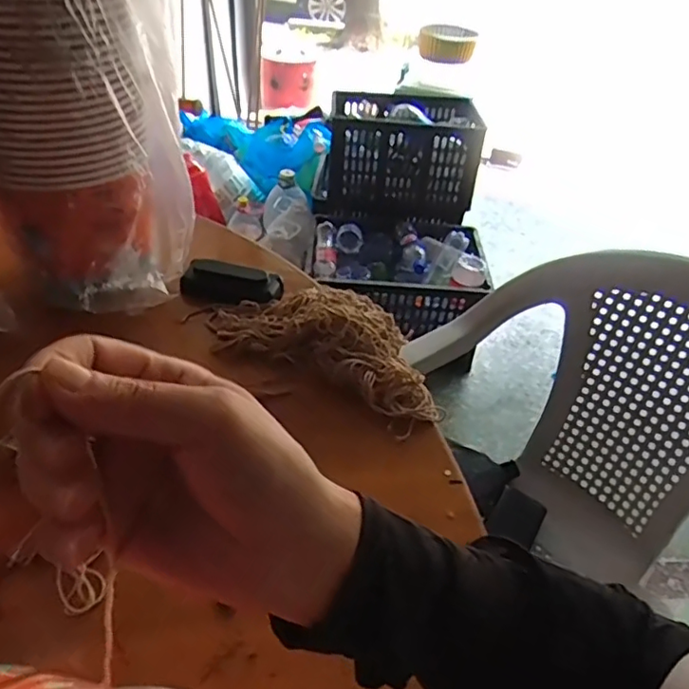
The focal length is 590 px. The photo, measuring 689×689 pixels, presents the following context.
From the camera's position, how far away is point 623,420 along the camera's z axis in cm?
84.3

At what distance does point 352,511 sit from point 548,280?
0.706 meters

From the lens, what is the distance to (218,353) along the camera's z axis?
1.872 ft

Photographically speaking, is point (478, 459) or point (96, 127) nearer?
point (96, 127)

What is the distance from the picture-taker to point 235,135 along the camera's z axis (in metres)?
2.372

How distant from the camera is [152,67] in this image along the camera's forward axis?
49.9cm

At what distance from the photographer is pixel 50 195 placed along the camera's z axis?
524mm

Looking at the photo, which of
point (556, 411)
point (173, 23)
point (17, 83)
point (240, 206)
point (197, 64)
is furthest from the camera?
point (197, 64)

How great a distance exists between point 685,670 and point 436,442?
259mm

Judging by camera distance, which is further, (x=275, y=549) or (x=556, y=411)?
(x=556, y=411)

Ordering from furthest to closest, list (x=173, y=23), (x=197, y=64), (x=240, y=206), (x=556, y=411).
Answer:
(x=197, y=64) → (x=173, y=23) → (x=240, y=206) → (x=556, y=411)

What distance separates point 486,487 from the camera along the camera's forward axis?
0.908 meters

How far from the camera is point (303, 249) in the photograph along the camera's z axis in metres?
1.684

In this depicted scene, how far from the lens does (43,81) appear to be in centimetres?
46.5

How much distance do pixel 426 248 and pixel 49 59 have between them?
1.257 metres

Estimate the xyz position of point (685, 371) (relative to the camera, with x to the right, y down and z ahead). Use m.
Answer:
(0.448, 0.036, 0.776)

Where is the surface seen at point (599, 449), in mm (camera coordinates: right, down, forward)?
(379, 156, 878)

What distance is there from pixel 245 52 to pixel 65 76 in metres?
2.432

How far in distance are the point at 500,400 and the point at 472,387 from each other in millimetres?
84

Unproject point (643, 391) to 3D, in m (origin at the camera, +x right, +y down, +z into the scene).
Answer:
(0.415, 0.065, 0.818)

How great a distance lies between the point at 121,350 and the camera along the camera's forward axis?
0.705 feet

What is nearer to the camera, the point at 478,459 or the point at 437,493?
the point at 437,493

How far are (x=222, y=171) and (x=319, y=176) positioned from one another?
415 mm
